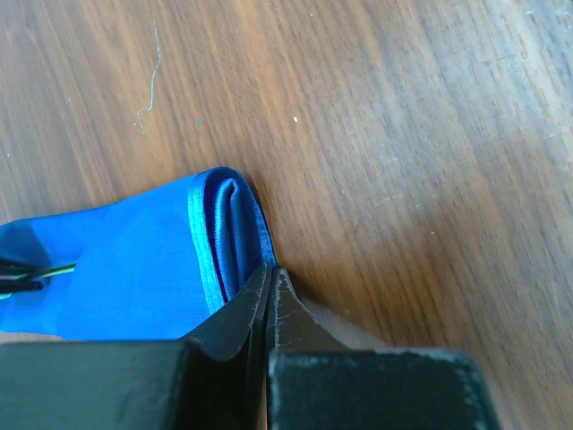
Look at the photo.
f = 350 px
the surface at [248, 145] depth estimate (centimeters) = 15.2
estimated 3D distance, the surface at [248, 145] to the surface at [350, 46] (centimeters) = 5.7
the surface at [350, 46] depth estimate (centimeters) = 12.4
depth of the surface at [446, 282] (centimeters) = 11.8
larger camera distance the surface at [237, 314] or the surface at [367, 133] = surface at [367, 133]
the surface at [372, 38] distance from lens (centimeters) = 12.0
